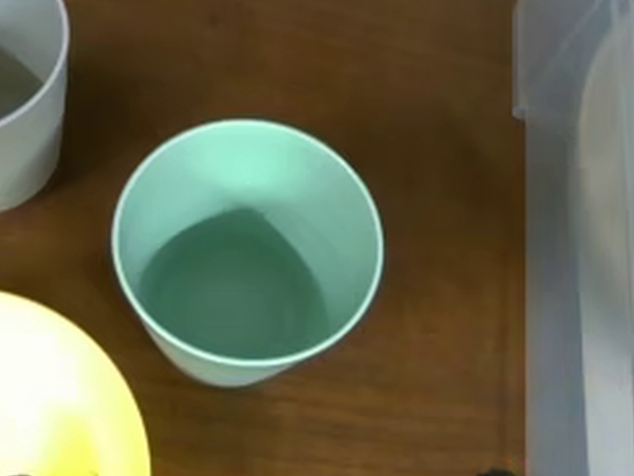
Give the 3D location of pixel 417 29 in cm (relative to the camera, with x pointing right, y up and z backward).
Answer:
(4.6, 9.6, -38.7)

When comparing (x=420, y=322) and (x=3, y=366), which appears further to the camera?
(x=420, y=322)

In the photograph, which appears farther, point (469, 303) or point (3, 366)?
point (469, 303)

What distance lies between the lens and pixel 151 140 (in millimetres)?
344

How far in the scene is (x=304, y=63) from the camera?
37.0 centimetres

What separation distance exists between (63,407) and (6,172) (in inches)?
3.31

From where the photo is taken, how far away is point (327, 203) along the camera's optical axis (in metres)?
0.275

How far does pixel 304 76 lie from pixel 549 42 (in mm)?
103

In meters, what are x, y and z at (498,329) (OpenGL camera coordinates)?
(0.071, -0.036, -0.340)

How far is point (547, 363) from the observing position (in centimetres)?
33.2

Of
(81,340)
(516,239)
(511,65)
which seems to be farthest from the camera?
(511,65)

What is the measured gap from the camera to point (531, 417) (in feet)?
1.077

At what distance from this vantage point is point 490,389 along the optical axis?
0.330m

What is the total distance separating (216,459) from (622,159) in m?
0.171

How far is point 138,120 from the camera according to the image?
0.346 meters

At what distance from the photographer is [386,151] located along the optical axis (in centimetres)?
36.1

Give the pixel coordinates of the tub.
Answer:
(601,221)
